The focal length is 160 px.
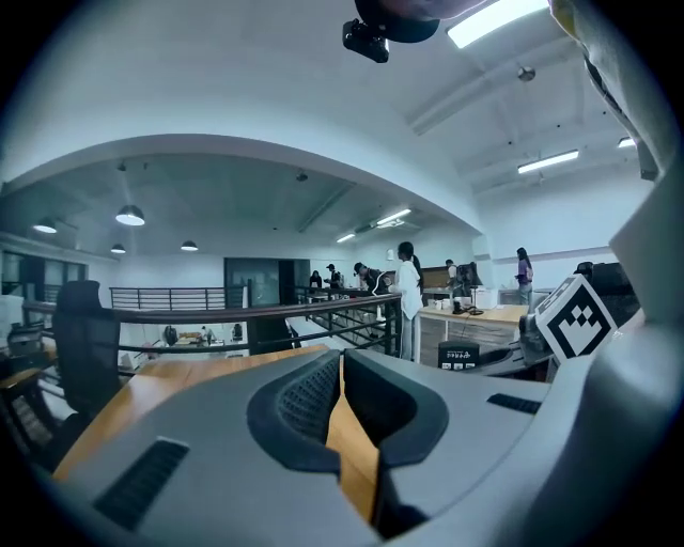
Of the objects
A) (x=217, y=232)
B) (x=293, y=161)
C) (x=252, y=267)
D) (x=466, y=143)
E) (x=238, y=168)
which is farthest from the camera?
(x=252, y=267)

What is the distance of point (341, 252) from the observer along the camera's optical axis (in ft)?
19.822

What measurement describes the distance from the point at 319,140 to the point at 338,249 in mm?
4898

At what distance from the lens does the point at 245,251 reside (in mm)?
5611

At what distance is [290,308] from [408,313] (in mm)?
1469

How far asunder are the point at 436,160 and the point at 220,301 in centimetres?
821.3

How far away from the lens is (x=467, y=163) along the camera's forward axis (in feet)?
8.717

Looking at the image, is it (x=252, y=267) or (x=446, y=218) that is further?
(x=252, y=267)

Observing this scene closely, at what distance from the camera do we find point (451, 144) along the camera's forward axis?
7.505 feet

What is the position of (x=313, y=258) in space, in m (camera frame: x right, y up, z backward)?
(-1.150, 0.522, -6.358)

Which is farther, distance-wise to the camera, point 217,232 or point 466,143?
point 217,232

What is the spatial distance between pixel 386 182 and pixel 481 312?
1.730 meters

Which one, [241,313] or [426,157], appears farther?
[426,157]

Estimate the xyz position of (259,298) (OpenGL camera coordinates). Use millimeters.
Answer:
(-3533, -1171, -6368)

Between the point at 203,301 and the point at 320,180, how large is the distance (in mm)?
6501

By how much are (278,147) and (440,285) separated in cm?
518.7

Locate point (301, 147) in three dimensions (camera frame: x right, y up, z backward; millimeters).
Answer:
(-328, 995, -1101)

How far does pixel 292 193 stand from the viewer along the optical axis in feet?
13.572

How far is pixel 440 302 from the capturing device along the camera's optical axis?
179.3cm

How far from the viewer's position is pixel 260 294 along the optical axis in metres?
6.382

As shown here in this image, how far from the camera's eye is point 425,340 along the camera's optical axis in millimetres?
2664

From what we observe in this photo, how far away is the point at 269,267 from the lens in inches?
259.47

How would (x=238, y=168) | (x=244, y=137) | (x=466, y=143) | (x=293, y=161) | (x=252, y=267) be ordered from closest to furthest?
(x=244, y=137) → (x=293, y=161) → (x=466, y=143) → (x=238, y=168) → (x=252, y=267)
